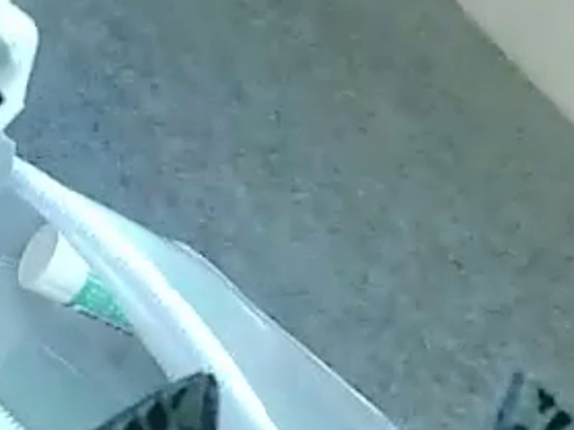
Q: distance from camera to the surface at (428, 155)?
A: 0.505 metres
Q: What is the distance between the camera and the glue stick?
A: 0.239 metres
